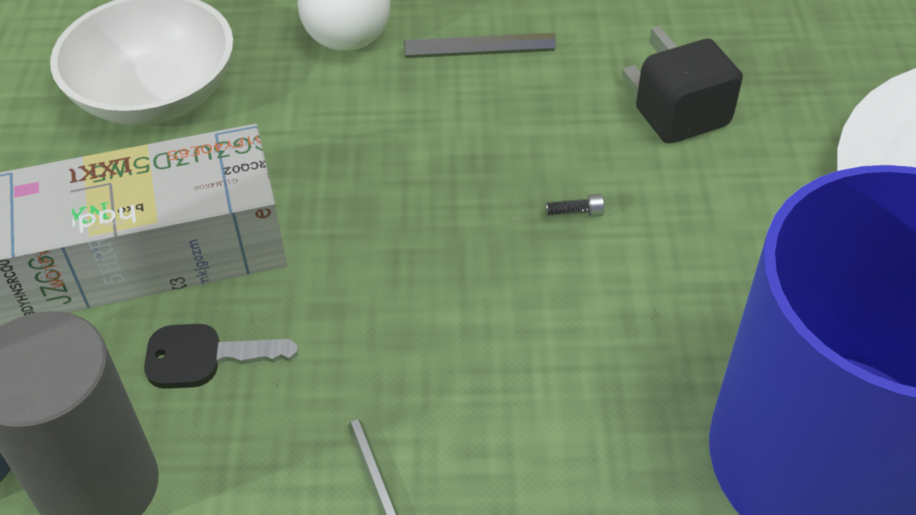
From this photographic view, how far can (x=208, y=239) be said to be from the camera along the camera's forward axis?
426mm

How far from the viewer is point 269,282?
445 millimetres

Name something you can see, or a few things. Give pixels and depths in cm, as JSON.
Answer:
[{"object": "plug", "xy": [685, 87], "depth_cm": 46.7}, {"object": "key", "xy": [203, 355], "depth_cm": 41.8}]

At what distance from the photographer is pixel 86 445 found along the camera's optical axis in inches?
13.27

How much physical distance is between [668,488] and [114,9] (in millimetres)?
328

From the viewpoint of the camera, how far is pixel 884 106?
48.2 centimetres

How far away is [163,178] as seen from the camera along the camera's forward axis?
0.429 metres

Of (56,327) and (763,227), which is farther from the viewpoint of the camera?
(763,227)

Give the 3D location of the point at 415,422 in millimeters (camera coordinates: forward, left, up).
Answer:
(403, 15, -59)

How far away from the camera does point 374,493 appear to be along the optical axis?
0.382 metres

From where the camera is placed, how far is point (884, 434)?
0.305m

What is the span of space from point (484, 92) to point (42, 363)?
0.819 ft

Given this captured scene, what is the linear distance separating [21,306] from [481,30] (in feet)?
0.810

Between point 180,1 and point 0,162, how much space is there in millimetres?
109

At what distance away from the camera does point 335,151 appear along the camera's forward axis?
1.611ft

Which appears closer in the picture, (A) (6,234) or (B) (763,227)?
(A) (6,234)

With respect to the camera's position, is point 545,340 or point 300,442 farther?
point 545,340

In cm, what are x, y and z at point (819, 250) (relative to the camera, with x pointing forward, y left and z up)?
(36.6, -11.7, 0.2)
